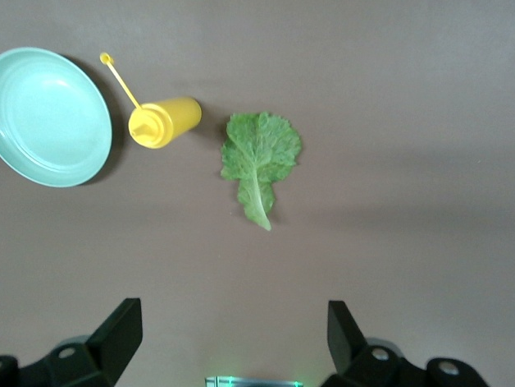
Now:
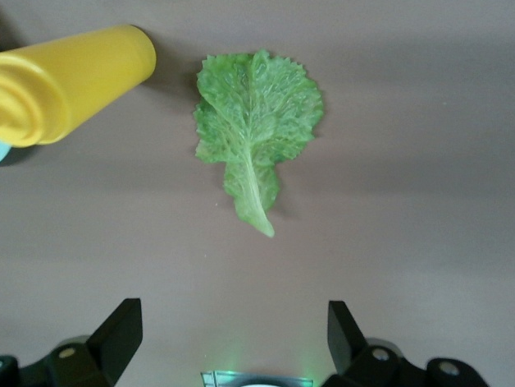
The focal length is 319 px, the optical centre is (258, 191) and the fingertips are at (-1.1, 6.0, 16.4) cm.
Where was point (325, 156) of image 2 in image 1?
[304, 177]
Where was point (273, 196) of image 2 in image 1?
[270, 204]
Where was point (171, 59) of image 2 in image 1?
[210, 116]
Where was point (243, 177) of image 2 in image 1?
[251, 189]
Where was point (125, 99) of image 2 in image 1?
[178, 140]
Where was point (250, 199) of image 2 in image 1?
[255, 203]
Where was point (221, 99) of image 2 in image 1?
[239, 138]
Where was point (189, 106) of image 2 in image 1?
[218, 144]
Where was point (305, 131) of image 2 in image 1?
[290, 159]
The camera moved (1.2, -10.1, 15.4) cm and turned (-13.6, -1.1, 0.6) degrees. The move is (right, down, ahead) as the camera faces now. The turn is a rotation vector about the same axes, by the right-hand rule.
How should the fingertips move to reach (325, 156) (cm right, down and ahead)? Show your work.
Same point in image 1: (304, 177)
Lens distortion: small
With the camera's turn undone = (304, 177) rotated by (13.6, 1.1, -0.6) degrees = (312, 98)
Shift in y = 98 - 156 = -58 px
Pixels from centre = 98 - 191 = -93 px
Depth = (focal length × move down - pixels from centre × move ahead) / shift = (319 × (-10.1) - (-93) × 15.4) / (-58) = (-3221.9 - (-1432.2)) / (-58) = -1789.7 / (-58) = 30.9 cm
Right of the camera = (x - centre x) × depth / focal length = (325 - 258) × 30.9 / 319 = 6.5 cm
Down from the camera = (y - centre y) × depth / focal length = (156 - 191) × 30.9 / 319 = -3.4 cm
Offset = (right, down, depth) - fingertips = (6.5, -3.4, 30.9) - (-1.1, 6.0, 16.4) = (7.6, -9.4, 14.5) cm
Is that point where the fingertips would close? no
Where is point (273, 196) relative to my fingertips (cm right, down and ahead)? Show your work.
Same point in image 1: (270, 204)
Lens distortion: small
With the camera's turn undone = (270, 204) rotated by (13.6, 1.1, -0.6) degrees = (276, 127)
Shift in y = 127 - 196 = -69 px
Pixels from centre = 127 - 191 = -64 px
Depth = (focal length × move down - pixels from centre × move ahead) / shift = (319 × (-10.1) - (-64) × 15.4) / (-69) = (-3221.9 - (-985.6)) / (-69) = -2236.3 / (-69) = 32.4 cm
Right of the camera = (x - centre x) × depth / focal length = (273 - 258) × 32.4 / 319 = 1.5 cm
Down from the camera = (y - centre y) × depth / focal length = (196 - 191) × 32.4 / 319 = 0.5 cm
Offset = (right, down, depth) - fingertips = (1.5, 0.5, 32.4) - (-1.1, 6.0, 16.4) = (2.6, -5.5, 16.0) cm
Is that point where the fingertips would close? no
